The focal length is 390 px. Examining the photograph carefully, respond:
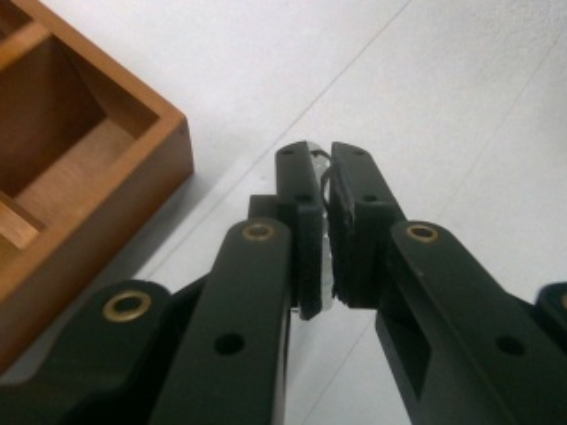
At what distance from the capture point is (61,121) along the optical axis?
0.570 ft

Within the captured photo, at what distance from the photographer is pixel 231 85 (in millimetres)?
207

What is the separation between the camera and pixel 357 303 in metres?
0.09

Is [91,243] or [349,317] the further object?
[349,317]

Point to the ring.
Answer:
[328, 280]

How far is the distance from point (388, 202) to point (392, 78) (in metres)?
0.16

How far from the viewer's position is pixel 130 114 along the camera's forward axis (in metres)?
0.16

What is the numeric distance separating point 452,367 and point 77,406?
0.05 m

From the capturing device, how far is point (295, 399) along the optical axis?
0.541 ft

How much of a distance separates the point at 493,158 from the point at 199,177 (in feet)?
0.54

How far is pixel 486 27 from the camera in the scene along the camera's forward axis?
24.8 centimetres

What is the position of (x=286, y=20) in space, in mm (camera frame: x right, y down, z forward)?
(2, -113, 225)

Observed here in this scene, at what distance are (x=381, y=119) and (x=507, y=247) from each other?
0.10 metres

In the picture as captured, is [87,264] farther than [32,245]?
Yes

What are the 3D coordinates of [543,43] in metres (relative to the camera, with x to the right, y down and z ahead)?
(0.175, -0.114, 0.252)

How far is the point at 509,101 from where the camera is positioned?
0.23 m

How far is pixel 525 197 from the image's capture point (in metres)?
0.21

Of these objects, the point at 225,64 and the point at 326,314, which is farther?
the point at 225,64
